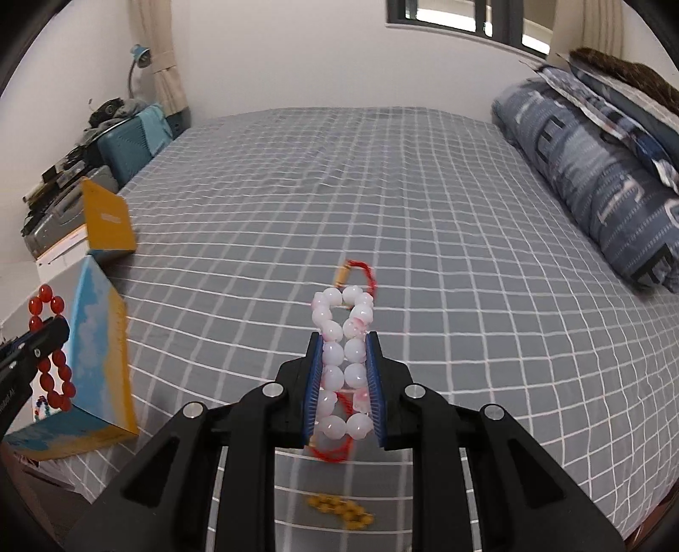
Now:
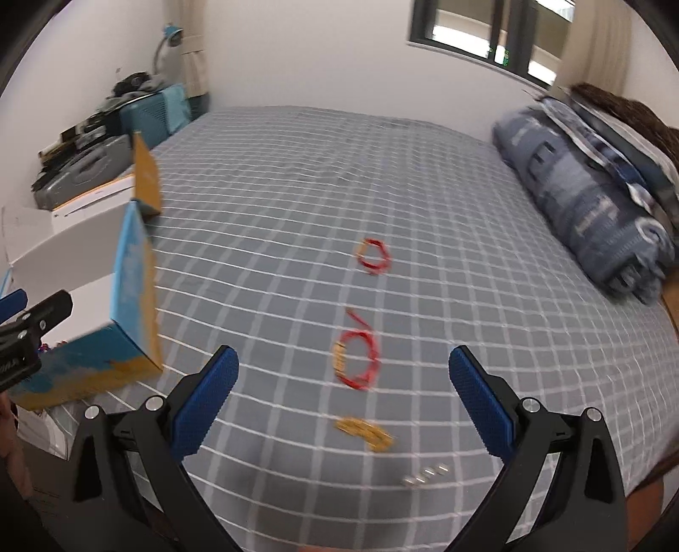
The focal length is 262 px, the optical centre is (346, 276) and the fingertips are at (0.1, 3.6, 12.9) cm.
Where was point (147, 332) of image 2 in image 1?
[116, 397]
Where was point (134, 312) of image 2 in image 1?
[96, 383]
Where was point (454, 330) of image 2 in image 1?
[455, 375]
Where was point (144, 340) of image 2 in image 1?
[112, 408]
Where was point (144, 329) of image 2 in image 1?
[111, 396]
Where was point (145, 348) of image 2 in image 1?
[112, 418]
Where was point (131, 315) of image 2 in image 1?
[91, 388]
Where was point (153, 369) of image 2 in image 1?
[128, 434]
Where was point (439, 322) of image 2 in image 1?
[440, 367]
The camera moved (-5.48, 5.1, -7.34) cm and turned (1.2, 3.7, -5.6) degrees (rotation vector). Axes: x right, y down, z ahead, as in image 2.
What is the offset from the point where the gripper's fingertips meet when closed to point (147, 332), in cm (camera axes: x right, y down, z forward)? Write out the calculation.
In image 1: (116, 397)
Lens distortion: too large to triangulate
Depth: about 24.1 cm
Right of the camera: about -23.7 cm
Down from the camera: about 6.6 cm
From the fingertips = (right, down, depth) - fingertips = (-23.7, 6.6, 24.1) - (0.1, 3.6, 12.9) = (-23.8, 3.0, 11.2) cm
Is that point where the fingertips would close? no
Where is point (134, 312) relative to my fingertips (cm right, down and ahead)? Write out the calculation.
In image 1: (96, 383)
Lens distortion: too large to triangulate
Depth: about 21.7 cm
Right of the camera: about -23.4 cm
Down from the camera: about 4.0 cm
From the fingertips = (right, down, depth) - fingertips = (-23.4, 4.0, 21.7) - (0.1, 3.6, 12.9) = (-23.5, 0.4, 8.8) cm
Is that point where the fingertips would close? no
